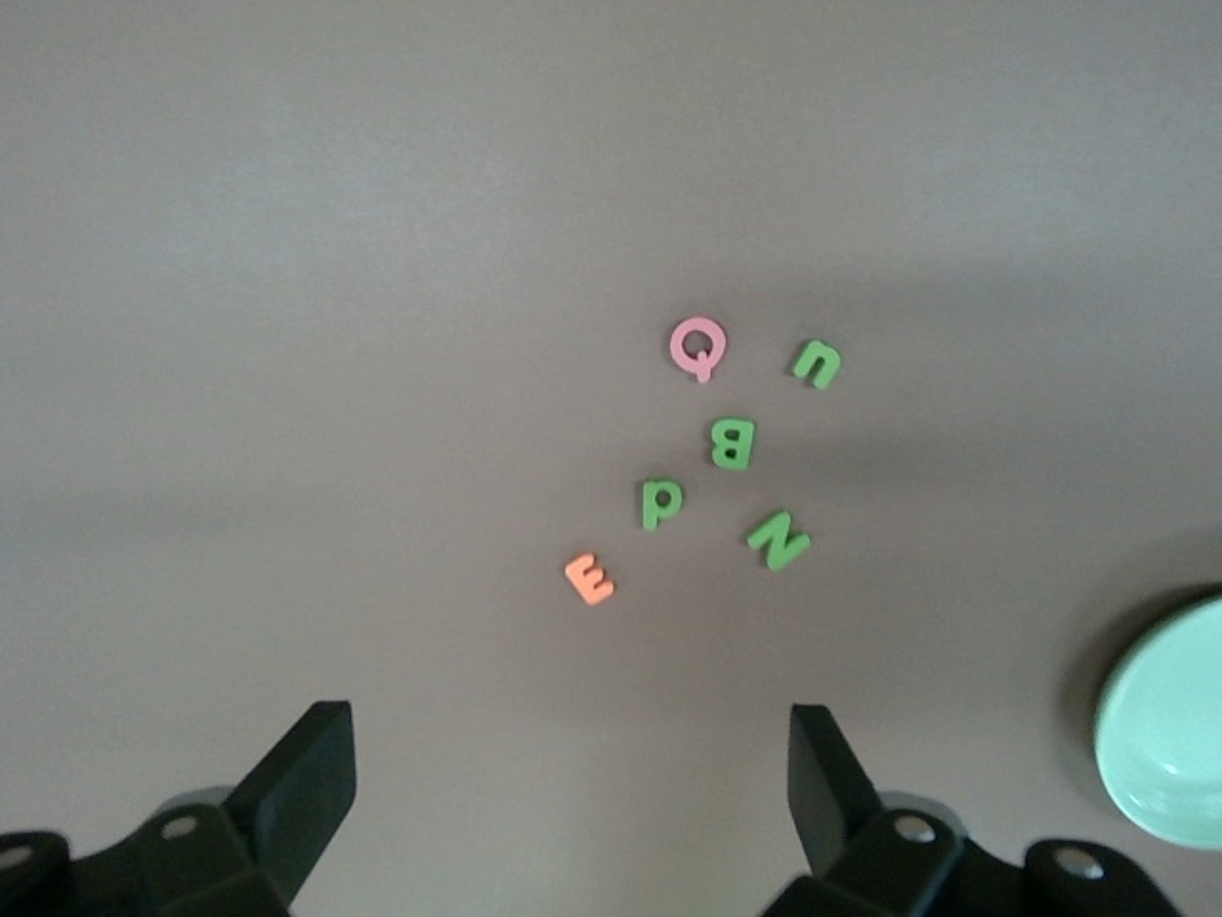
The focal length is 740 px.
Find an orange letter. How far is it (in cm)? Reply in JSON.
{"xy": [587, 577], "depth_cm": 48.6}
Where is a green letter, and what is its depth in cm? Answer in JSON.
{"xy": [732, 434], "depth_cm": 46.3}
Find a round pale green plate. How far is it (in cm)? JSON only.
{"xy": [1159, 705], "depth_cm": 51.5}
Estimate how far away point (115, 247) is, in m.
0.43
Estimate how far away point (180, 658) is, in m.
0.51
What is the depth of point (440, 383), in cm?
45.7
